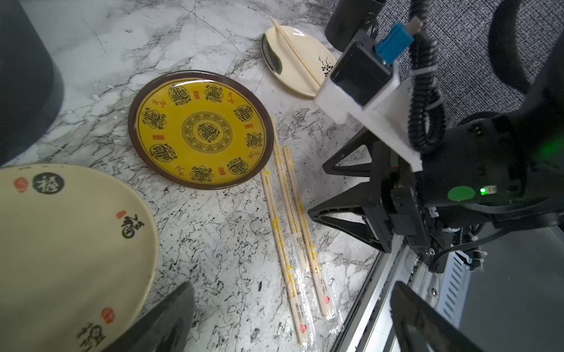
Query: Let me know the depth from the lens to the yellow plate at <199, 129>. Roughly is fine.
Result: ~225 mm
